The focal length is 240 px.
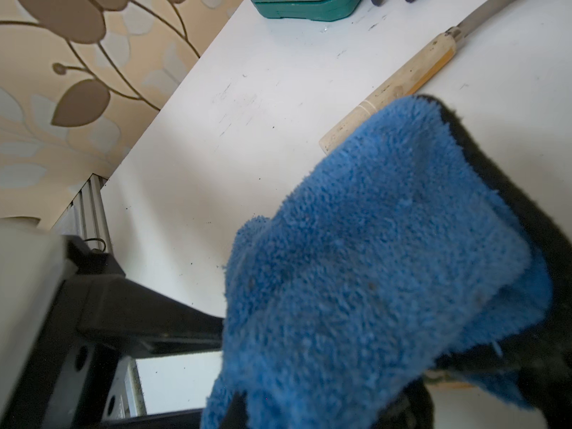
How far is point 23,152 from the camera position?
1.428 ft

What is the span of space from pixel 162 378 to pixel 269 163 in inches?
8.99

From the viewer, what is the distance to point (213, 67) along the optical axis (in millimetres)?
408

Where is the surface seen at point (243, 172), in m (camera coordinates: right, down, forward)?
(-0.050, -0.046, 0.280)

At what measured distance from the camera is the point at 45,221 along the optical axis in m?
0.511

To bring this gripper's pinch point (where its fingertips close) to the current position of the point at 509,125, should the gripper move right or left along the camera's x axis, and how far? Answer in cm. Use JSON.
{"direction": "right", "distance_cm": 15.1}

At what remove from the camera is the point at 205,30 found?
491 millimetres

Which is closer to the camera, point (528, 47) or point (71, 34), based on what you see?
point (528, 47)

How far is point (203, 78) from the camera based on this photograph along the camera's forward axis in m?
0.413

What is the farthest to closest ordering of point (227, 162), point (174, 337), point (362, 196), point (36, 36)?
point (36, 36)
point (227, 162)
point (174, 337)
point (362, 196)

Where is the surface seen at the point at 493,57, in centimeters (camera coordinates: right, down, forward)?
(15.9, -11.3, 18.3)

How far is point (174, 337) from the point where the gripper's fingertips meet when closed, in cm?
5.0

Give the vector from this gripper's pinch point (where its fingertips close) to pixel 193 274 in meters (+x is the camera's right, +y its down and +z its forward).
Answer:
(-0.101, 0.012, 0.168)

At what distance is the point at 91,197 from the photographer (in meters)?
0.479

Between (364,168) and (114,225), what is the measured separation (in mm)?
444

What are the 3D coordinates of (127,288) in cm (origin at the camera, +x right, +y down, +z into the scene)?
(-6.9, 3.0, 10.4)

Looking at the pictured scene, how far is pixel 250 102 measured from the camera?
1.046ft

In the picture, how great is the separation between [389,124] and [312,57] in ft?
0.839

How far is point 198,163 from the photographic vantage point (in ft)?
1.090

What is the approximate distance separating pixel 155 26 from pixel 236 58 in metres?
0.204

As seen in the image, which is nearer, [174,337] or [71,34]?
[174,337]

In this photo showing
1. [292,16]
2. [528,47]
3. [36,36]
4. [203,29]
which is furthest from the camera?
[203,29]

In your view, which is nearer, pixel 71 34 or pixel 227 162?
pixel 227 162

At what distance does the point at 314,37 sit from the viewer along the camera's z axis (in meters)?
0.300

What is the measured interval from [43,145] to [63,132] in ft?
0.139

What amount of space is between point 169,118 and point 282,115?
258mm

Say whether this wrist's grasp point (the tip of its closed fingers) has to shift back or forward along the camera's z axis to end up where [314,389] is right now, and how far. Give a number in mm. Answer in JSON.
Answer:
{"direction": "back", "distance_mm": 35}
